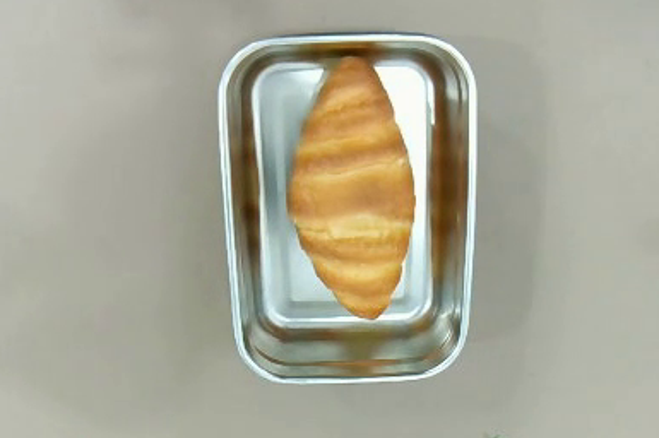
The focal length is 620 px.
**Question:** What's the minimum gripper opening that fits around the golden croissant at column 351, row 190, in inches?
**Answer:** about 2.5 inches

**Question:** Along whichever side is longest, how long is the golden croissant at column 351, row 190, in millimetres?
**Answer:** about 124 millimetres

